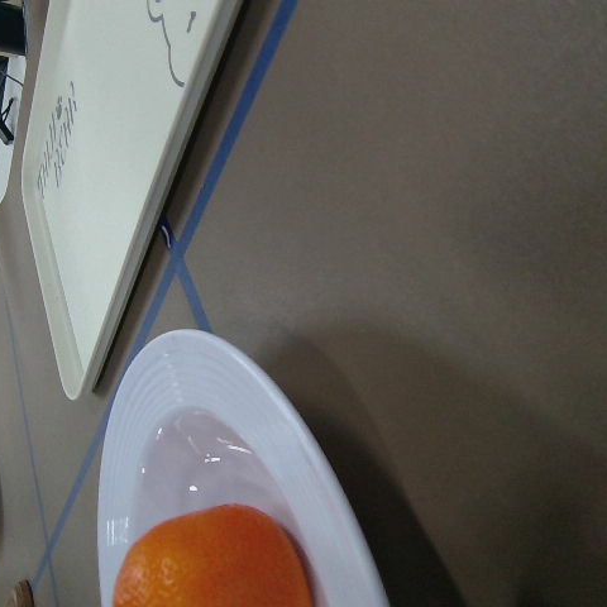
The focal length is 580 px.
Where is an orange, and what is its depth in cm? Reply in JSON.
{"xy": [226, 555], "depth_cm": 18.1}
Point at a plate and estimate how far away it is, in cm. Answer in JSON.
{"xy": [204, 435], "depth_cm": 22.8}
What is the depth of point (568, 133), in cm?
12.8
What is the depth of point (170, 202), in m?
0.30
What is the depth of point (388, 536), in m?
0.18
